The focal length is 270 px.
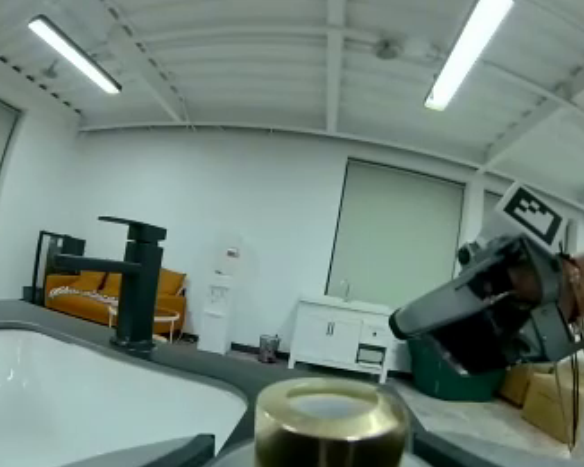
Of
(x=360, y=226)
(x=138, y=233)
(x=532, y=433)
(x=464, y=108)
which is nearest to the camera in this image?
(x=138, y=233)

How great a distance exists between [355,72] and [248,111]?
145.2 cm

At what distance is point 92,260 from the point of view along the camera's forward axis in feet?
1.020

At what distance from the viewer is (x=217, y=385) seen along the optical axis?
28.7cm

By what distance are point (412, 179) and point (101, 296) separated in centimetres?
411.1

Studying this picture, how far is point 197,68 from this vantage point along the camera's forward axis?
278.0 centimetres

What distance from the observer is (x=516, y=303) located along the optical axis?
184mm

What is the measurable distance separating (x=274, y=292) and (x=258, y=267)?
351mm

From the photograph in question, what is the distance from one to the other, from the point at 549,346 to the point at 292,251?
9.961ft

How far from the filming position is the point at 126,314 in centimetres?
35.6

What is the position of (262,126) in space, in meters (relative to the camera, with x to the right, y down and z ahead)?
(-0.365, -1.319, 3.368)

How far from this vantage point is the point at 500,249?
19.1 centimetres

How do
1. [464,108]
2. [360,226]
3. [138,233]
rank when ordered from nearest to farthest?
[138,233] → [464,108] → [360,226]

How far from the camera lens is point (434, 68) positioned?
7.018ft

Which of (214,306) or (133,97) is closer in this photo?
(214,306)

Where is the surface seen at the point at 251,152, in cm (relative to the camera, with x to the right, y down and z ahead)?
(-50.6, -102.1, 349.5)

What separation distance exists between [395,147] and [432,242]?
130.0 cm

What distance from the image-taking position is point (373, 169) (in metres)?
3.398

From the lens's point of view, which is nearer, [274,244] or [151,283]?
[151,283]

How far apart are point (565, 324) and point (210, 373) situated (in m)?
0.392

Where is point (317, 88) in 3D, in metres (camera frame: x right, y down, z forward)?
(0.247, -1.544, 2.834)

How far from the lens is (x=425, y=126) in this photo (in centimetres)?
294.2

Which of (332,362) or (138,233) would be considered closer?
(138,233)
